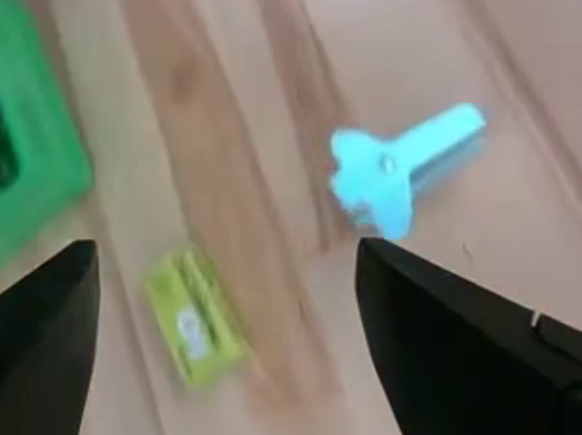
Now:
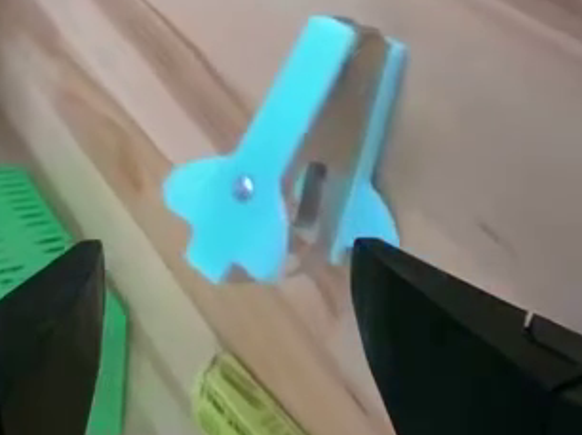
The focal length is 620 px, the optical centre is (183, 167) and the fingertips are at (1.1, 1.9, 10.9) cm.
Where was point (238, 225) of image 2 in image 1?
[381, 181]
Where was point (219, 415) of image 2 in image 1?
[180, 280]
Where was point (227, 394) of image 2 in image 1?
[195, 269]
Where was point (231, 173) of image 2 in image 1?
[379, 154]
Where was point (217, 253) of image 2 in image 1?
[362, 189]
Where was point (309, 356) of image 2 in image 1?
[278, 270]
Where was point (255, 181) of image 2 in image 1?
[395, 167]
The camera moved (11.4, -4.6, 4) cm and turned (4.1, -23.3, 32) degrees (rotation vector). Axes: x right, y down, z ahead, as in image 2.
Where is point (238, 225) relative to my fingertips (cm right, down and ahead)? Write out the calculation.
Match in image 1: (381, 181)
Lens distortion: small
Without the rotation = (381, 181) rotated by (-4.1, 23.3, -32) degrees = (687, 18)
Disparity in x = 687 − 238 = 449 px
Pixels from centre = 687 − 183 = 504 px
Depth = (focal length × move right − pixels from centre × move ahead) ÷ disparity = (620 × 11.4 − 504 × 4) ÷ 449 = (7068 − 2016) ÷ 449 = 5052 ÷ 449 = 11.3 cm
Right of the camera = (x − centre x) × depth ÷ focal length = (238 − 183) × 11.3 ÷ 620 = 1.0 cm
Down from the camera = (y − centre y) × depth ÷ focal length = (225 − 167) × 11.3 ÷ 620 = 1.1 cm
Offset = (right, down, depth) − fingertips = (1.0, 1.1, 11.3) − (1.1, 1.9, 10.9) = (-0.1, -0.8, 0.4) cm
Between the fingers? maybe
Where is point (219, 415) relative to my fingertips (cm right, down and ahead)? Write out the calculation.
Match in image 1: (180, 280)
Lens distortion: small
Without the rotation = (180, 280) rotated by (-4.1, 23.3, -32) degrees = (519, 247)
Disparity in x = 519 − 219 = 300 px
Pixels from centre = 519 − 183 = 336 px
Depth = (focal length × move right − pixels from centre × move ahead) ÷ disparity = (620 × 11.4 − 336 × 4) ÷ 300 = (7068 − 1344) ÷ 300 = 5724 ÷ 300 = 19.1 cm
Right of the camera = (x − centre x) × depth ÷ focal length = (219 − 183) × 19.1 ÷ 620 = 1.1 cm
Down from the camera = (y − centre y) × depth ÷ focal length = (415 − 167) × 19.1 ÷ 620 = 7.6 cm
Offset = (right, down, depth) − fingertips = (1.1, 7.6, 19.1) − (1.1, 1.9, 10.9) = (0.0, 5.7, 8.2) cm
Between the fingers? no
